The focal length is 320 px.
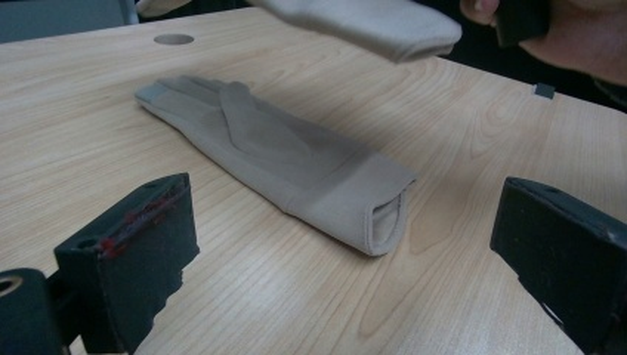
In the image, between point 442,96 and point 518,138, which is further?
point 442,96

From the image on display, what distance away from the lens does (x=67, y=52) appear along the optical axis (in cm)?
35.1

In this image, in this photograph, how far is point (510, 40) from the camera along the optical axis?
0.552ft

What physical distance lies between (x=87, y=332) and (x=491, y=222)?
211 millimetres

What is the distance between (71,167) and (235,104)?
121 mm

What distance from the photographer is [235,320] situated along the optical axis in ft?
0.452

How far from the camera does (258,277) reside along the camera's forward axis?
156mm

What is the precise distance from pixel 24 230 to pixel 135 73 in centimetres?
21.2

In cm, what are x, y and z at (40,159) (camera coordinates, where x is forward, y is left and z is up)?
(20.8, 17.8, 1.2)

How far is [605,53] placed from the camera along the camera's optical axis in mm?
153

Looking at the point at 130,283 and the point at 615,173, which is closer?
the point at 130,283

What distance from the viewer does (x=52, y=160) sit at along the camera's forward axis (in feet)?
0.681

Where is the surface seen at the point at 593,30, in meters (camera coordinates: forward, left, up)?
(0.150, -0.133, 0.069)

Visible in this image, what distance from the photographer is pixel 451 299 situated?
0.510 feet

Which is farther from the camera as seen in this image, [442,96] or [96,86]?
[442,96]

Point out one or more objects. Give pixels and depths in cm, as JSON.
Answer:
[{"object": "desk", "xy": [89, 148], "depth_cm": 22.1}, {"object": "beige glove", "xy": [281, 159], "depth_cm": 23.1}]

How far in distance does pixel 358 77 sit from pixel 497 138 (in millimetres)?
164

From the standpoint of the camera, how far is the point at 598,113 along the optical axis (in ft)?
1.177
